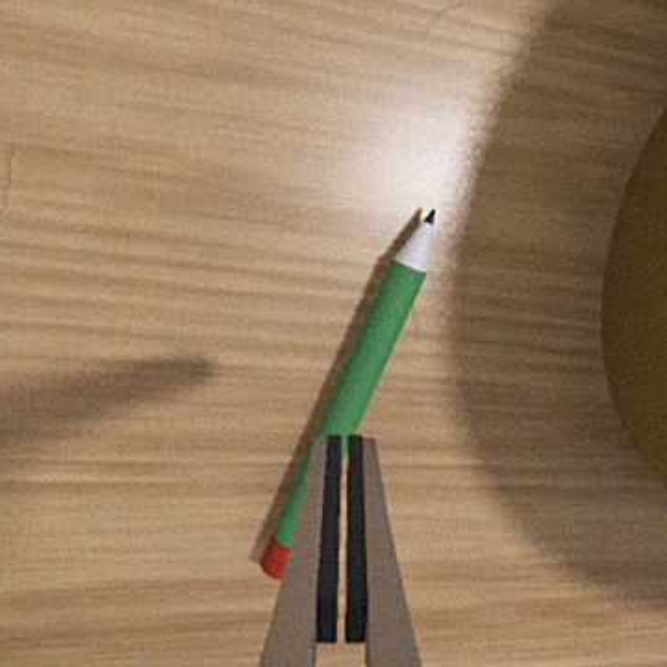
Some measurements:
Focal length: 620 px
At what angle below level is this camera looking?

Approx. 71 deg

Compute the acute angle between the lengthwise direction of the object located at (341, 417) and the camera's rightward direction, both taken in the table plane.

Approx. 67 deg

